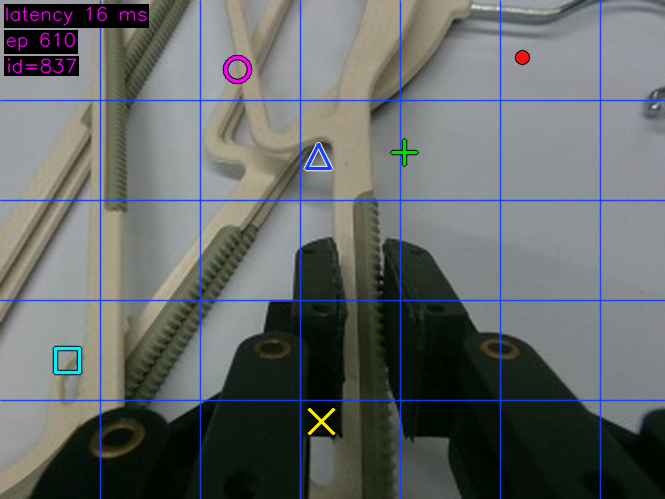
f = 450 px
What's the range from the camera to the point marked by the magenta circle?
0.170 m.

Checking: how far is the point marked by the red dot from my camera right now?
0.154 m.

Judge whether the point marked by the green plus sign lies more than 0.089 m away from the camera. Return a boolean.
True

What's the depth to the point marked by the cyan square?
0.133 m.

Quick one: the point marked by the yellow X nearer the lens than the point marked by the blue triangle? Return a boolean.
True

